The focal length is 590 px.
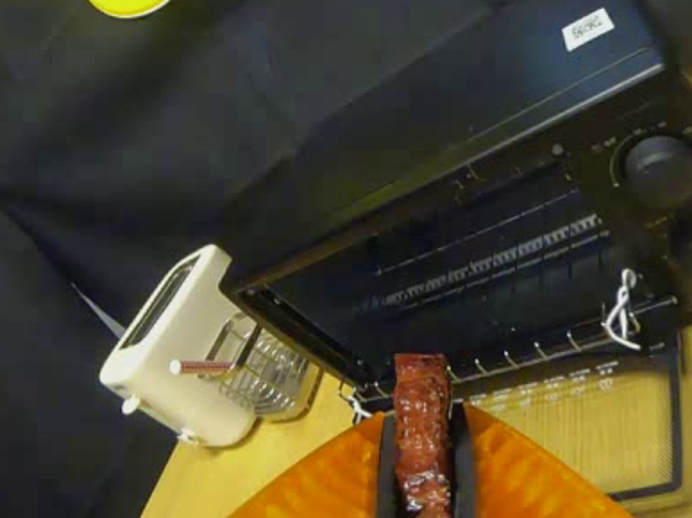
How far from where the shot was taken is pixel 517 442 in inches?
4.79

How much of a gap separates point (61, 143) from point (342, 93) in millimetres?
500

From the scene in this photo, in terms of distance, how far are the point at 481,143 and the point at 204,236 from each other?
2.260 feet

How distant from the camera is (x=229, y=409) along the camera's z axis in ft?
1.890

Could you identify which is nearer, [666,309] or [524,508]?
[524,508]

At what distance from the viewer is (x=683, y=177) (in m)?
0.225

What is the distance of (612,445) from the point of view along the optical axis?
0.937 feet

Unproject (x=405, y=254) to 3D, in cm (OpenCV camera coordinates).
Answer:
(4.8, -0.4, 47.1)

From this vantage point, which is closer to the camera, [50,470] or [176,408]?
[176,408]

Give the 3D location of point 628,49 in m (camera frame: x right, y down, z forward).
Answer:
(0.128, -0.106, 0.222)

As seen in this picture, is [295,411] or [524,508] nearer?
[524,508]

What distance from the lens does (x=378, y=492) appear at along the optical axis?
4.20 inches

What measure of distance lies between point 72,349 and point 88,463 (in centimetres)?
27.8

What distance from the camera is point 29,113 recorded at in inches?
32.16

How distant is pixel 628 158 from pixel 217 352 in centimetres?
44.6

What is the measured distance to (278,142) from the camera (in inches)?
28.15

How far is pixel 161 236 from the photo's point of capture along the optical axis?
36.23 inches

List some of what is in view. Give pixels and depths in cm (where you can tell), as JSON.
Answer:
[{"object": "white toaster", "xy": [167, 345], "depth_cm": 55.4}, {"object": "food", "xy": [422, 459], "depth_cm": 11.4}, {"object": "electric oven", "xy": [517, 218]}, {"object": "small clear container", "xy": [258, 379]}]
